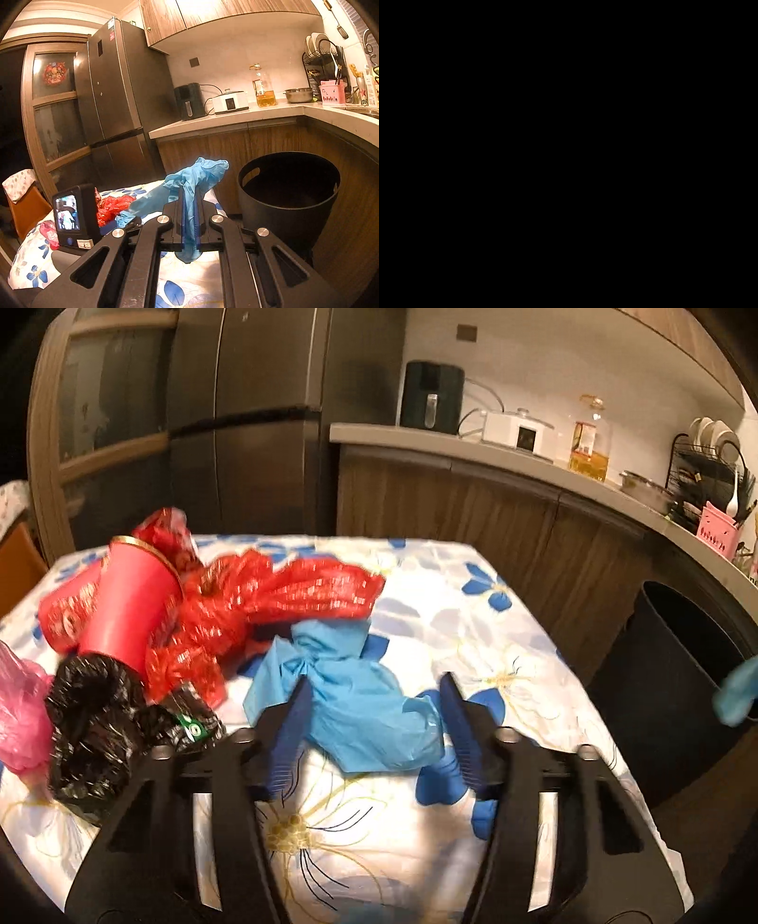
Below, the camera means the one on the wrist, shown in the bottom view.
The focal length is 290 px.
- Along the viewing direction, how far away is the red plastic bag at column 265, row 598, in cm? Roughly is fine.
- About 16 centimetres.
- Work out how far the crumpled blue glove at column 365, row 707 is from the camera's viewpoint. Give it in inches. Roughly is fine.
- About 5 inches from the camera.
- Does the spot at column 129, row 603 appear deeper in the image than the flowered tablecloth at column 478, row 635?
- No
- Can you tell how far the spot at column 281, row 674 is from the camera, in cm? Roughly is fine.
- Its depth is about 14 centimetres.
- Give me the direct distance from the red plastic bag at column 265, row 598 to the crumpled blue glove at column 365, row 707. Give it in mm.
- approx 83 millimetres
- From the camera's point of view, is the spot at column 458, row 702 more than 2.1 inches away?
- Yes
